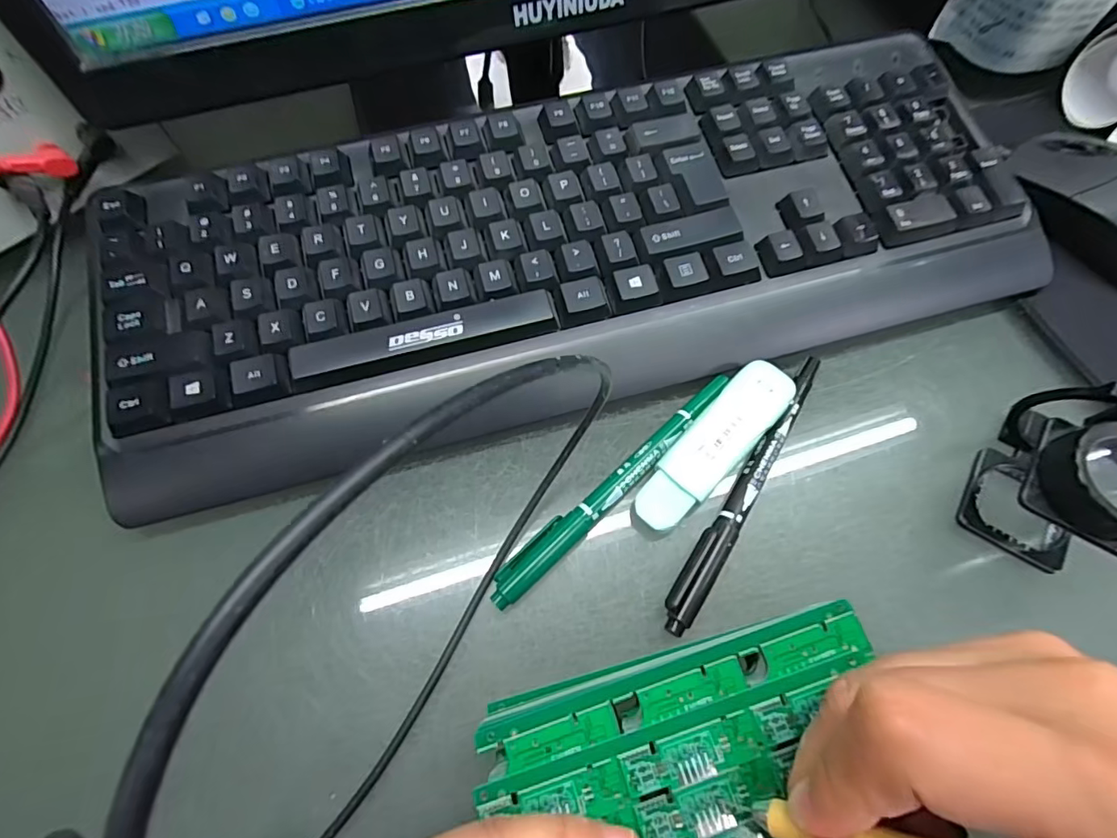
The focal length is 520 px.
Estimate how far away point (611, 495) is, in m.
0.216
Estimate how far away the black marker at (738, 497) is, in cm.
22.0
